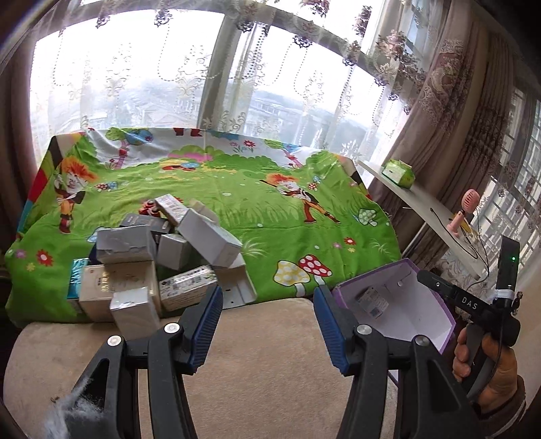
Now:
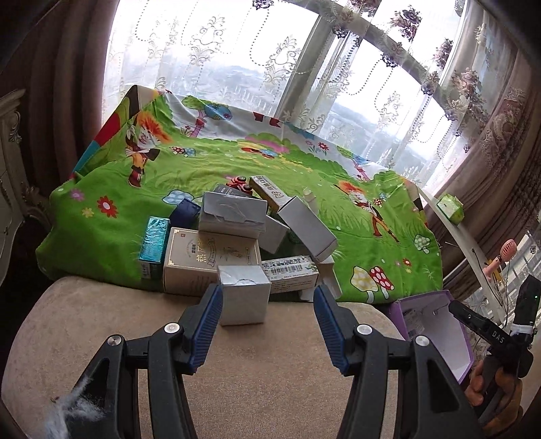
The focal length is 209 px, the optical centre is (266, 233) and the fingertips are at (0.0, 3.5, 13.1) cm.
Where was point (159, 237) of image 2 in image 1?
[80, 276]
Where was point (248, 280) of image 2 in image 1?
[130, 302]
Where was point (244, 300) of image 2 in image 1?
[132, 319]
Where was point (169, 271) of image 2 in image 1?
[85, 304]
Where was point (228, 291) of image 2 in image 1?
[117, 314]
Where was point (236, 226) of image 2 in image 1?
[125, 255]
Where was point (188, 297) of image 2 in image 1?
[110, 323]
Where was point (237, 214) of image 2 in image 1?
[123, 244]
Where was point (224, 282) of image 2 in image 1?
[111, 307]
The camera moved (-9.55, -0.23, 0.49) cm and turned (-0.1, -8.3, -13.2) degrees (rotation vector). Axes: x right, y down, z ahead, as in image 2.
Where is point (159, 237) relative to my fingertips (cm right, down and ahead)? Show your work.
Same point in image 1: (80, 276)
Lens distortion: too large to triangulate
Depth by eye ≈ 20.9 cm
Right of the camera ≈ -11.9 cm
Down from the camera ≈ 0.4 cm
From the fingertips = (right, down, depth) − fingertips = (-11.9, 0.4, 20.9) − (0.0, 3.5, 13.1) = (-11.9, -3.1, 7.8) cm
Would the fingertips close on that exact spot? no
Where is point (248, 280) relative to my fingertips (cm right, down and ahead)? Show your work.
Same point in image 1: (130, 302)
Lens distortion: too large to triangulate
Depth by eye ≈ 16.4 cm
Right of the camera = (x − centre x) × depth ÷ focal length = (248 − 266) × 16.4 ÷ 209 = -1.4 cm
Down from the camera = (y − centre y) × depth ÷ focal length = (280 − 233) × 16.4 ÷ 209 = 3.7 cm
From the fingertips = (right, down, depth) − fingertips = (-1.4, 3.7, 16.4) − (0.0, 3.5, 13.1) = (-1.4, 0.2, 3.3) cm
Would the fingertips close on that exact spot? no
